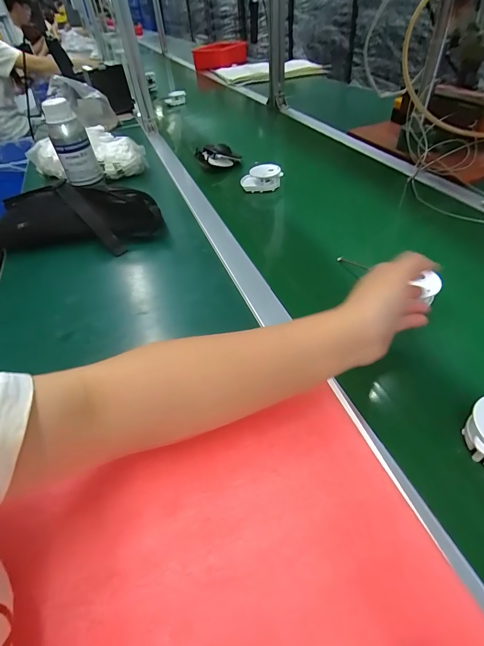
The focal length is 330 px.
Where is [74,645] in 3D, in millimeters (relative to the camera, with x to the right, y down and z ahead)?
(-109, 210, 214)

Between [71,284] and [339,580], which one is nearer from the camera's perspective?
[339,580]

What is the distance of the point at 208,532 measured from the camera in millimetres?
249

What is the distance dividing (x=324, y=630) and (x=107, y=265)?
1.730 ft

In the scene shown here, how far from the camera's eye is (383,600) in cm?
20.6

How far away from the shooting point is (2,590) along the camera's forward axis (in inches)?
8.13

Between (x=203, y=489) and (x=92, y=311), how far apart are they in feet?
1.01

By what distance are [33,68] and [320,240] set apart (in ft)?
6.18

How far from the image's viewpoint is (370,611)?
20.4 centimetres

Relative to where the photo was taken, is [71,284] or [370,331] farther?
[71,284]

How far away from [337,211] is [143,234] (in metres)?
0.61

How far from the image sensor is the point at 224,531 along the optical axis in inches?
9.78

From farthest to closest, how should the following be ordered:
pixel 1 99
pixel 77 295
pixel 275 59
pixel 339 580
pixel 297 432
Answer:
1. pixel 1 99
2. pixel 275 59
3. pixel 77 295
4. pixel 297 432
5. pixel 339 580

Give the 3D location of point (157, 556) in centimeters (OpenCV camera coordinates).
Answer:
(-6.2, 17.1, 24.1)

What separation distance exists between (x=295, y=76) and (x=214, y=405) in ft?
5.27

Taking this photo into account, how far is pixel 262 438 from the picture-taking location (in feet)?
0.96

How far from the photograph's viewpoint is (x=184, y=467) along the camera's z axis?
28.3 cm

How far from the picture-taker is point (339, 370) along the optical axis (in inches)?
11.34

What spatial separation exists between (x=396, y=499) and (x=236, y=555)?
12.5 centimetres

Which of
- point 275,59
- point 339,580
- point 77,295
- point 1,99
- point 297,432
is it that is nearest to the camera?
point 339,580

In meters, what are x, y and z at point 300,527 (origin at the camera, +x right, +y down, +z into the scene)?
(0.043, 0.151, 0.244)

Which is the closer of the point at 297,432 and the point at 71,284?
the point at 297,432

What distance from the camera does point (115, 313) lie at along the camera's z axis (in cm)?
46.0
